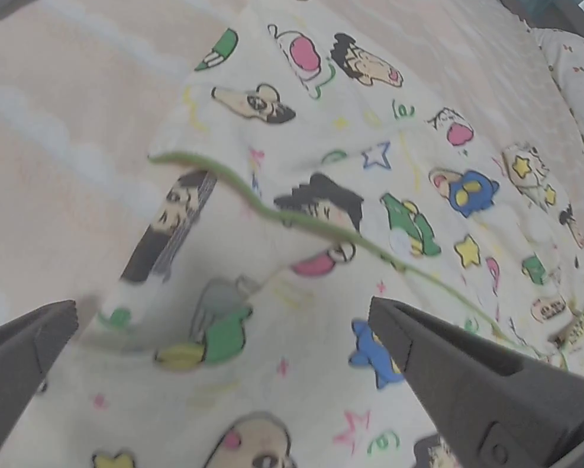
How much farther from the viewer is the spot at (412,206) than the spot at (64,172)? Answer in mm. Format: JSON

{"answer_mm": 88}

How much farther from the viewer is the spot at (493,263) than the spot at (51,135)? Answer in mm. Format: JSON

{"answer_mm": 107}

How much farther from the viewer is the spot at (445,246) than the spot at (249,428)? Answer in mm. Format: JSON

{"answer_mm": 72}

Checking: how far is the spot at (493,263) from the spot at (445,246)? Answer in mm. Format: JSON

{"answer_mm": 56}

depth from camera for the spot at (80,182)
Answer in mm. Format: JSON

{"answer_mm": 113}

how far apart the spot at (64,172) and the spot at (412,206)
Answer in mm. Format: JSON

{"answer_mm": 199}

